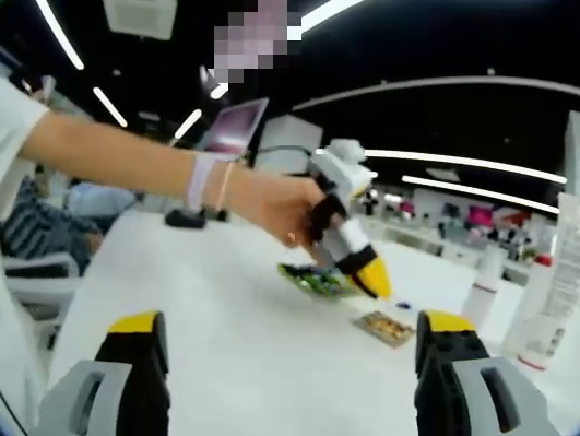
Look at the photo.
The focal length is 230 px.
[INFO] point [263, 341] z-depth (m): 0.18
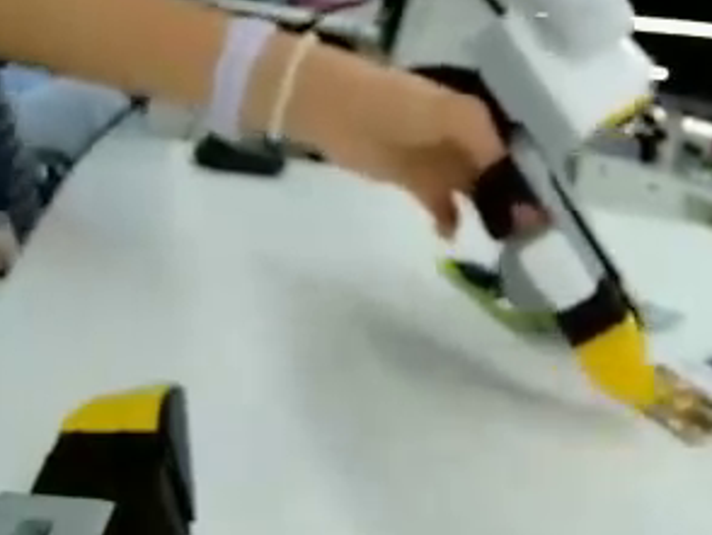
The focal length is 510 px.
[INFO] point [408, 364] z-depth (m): 0.24
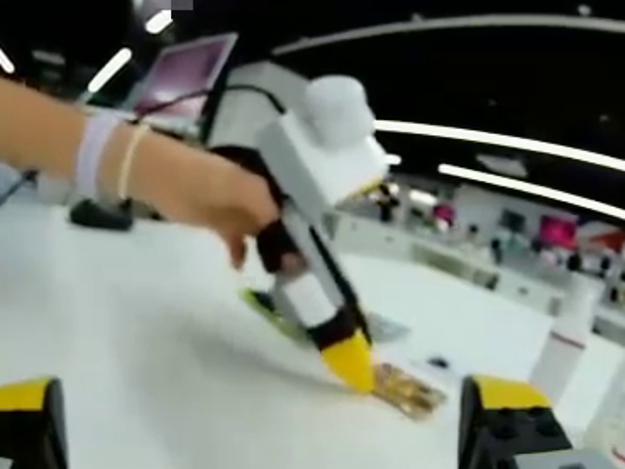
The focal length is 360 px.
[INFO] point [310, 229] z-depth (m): 0.25
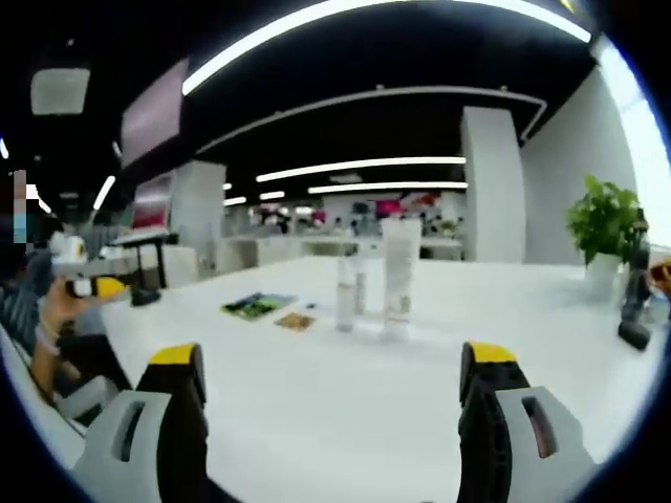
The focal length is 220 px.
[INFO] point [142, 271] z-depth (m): 1.23
